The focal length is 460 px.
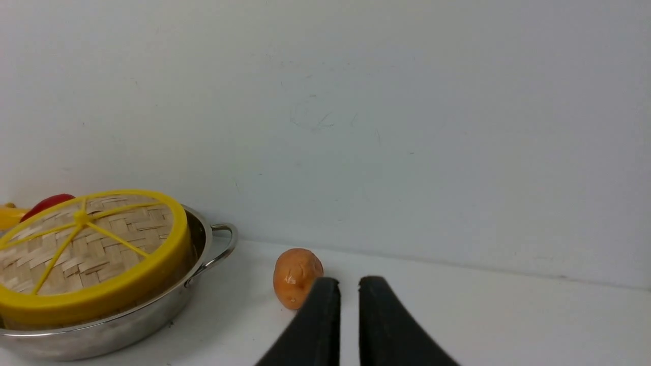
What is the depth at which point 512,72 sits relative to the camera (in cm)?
50.5

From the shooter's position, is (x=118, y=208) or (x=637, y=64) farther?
(x=118, y=208)

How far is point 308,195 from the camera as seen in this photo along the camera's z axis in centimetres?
65.5

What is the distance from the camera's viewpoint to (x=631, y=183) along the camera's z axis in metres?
0.534

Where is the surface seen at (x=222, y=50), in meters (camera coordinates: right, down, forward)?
(-0.141, -0.176, 0.577)

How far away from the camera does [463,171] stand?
577 millimetres

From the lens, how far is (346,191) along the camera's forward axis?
0.636 m

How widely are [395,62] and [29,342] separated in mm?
480

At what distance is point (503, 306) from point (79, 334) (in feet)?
1.552

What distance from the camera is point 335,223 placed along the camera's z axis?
66.7cm

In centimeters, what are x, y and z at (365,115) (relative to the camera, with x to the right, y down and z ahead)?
(3.8, -9.4, 57.3)

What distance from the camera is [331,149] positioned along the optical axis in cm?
61.0

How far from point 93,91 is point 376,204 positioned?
425 millimetres

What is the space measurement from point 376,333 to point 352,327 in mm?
464

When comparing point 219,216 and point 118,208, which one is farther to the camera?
point 219,216

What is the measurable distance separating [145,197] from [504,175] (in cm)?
46.3

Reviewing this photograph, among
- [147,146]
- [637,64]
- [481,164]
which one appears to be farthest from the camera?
[147,146]

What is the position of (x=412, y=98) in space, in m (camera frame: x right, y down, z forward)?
(0.092, -0.110, 0.547)

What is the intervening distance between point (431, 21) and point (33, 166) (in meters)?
0.650

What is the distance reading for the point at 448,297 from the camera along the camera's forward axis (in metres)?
0.588

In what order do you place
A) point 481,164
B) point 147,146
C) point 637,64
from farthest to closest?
1. point 147,146
2. point 481,164
3. point 637,64

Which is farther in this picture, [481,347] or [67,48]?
[67,48]

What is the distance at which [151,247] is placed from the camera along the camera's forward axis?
20.70 inches
